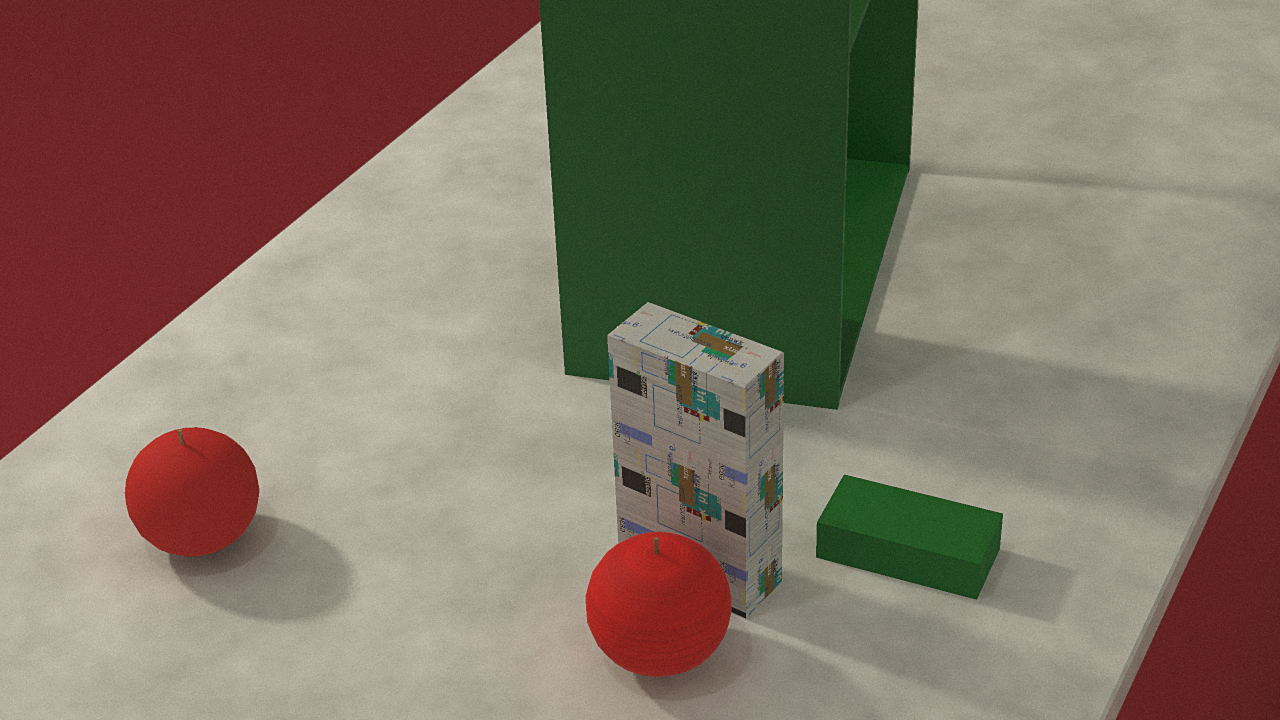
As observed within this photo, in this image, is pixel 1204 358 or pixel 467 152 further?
pixel 467 152

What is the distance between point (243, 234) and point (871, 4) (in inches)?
59.01

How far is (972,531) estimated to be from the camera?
1.140m

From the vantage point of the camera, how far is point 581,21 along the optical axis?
1.166m

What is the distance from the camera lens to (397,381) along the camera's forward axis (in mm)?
1322

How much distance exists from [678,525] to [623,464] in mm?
46

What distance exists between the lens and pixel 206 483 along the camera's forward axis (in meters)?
1.145

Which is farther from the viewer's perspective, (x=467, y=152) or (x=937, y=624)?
(x=467, y=152)

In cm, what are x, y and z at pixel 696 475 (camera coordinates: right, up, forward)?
(3.1, -6.3, 108.9)

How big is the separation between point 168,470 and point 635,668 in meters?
0.296

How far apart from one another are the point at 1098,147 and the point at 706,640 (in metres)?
0.651

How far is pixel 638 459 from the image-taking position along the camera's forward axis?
1112 millimetres

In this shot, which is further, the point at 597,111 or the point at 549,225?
the point at 549,225

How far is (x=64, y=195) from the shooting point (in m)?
2.864

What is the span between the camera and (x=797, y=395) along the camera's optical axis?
1282 mm

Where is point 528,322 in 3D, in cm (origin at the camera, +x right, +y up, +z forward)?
(-7.6, 2.6, 137.2)

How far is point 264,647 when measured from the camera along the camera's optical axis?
112.1 cm
